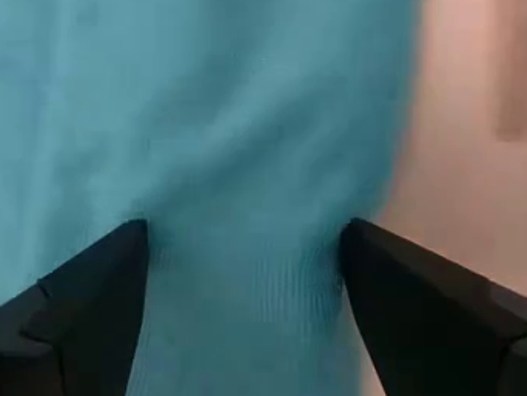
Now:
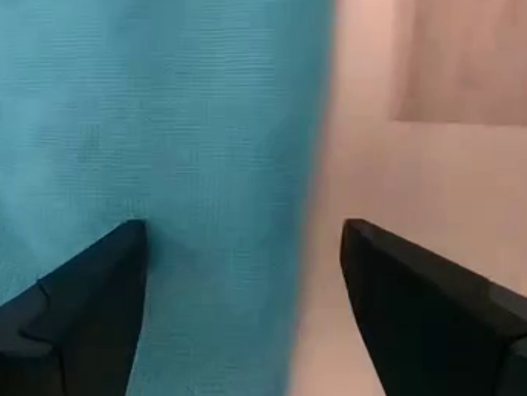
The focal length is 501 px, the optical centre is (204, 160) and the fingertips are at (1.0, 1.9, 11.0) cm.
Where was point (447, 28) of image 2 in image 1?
out of view
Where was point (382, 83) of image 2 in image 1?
[483, 99]
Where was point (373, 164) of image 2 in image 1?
[472, 184]
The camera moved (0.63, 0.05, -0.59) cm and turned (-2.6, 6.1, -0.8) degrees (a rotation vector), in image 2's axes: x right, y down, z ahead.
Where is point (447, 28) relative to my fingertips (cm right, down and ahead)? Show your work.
Same point in image 1: out of view, so can't triangulate
Depth by eye: about 12.1 cm
Right of the camera = (x - centre x) * depth / focal length = (447 - 204) * 12.1 / 501 = 5.9 cm
Down from the camera = (y - centre y) * depth / focal length = (28 - 160) * 12.1 / 501 = -3.2 cm
From the fingertips = (right, down, depth) - fingertips = (5.9, -3.2, 12.1) - (1.0, 1.9, 11.0) = (4.9, -5.1, 1.1) cm
Would closing now pinch that exact spot? no
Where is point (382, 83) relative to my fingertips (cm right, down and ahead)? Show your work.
Same point in image 1: (483, 99)
Lens distortion: small
Without the rotation = (483, 99) rotated by (2.6, -6.1, 0.8) degrees = (419, 83)
Shift in x = 419 - 382 = 37 px
Pixels from centre = 419 - 204 = 215 px
Depth = (focal length * move right - pixels from centre * move ahead) / shift = (501 * 0.63 - 215 * (-0.59)) / 37 = (315.63 - (-126.85)) / 37 = 442.48 / 37 = 12.0 cm
Right of the camera = (x - centre x) * depth / focal length = (382 - 204) * 12.0 / 501 = 4.3 cm
Down from the camera = (y - centre y) * depth / focal length = (83 - 160) * 12.0 / 501 = -1.8 cm
From the fingertips = (right, down, depth) - fingertips = (4.3, -1.8, 12.0) - (1.0, 1.9, 11.0) = (3.3, -3.7, 1.0) cm
Would closing now pinch that exact spot? no
